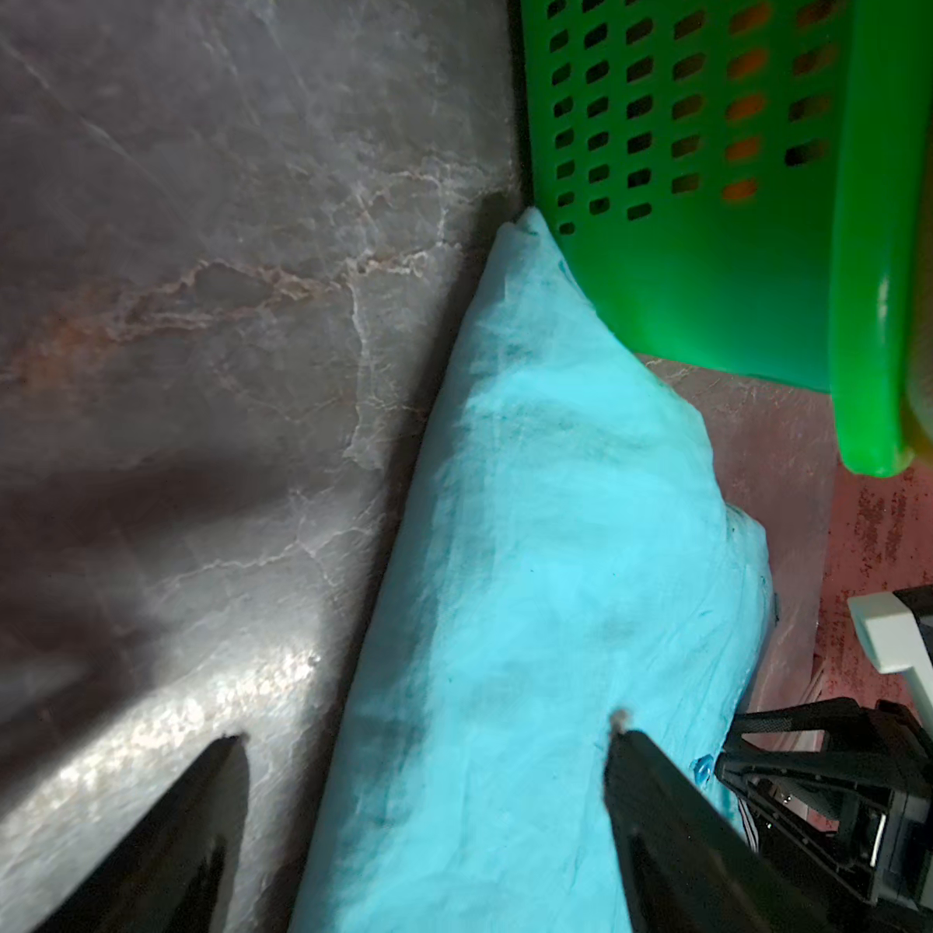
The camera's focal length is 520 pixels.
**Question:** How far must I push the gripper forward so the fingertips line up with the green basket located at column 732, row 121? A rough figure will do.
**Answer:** About 3 inches.

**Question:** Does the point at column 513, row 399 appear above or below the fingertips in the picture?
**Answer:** Above.

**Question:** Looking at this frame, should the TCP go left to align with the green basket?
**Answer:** No.

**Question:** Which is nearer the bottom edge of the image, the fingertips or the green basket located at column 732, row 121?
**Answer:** The fingertips.

